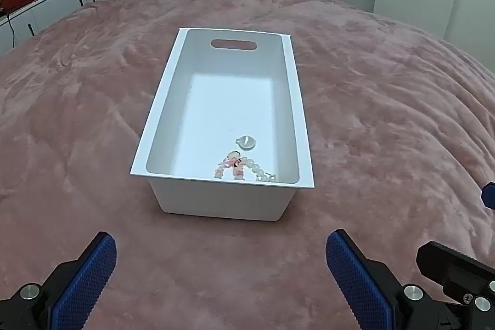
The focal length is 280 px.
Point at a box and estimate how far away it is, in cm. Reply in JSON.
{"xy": [227, 84], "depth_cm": 50.0}
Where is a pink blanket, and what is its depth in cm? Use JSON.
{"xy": [219, 329], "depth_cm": 26.1}
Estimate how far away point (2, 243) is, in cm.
31.2
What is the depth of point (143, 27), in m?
0.642
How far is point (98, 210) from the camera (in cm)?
35.2
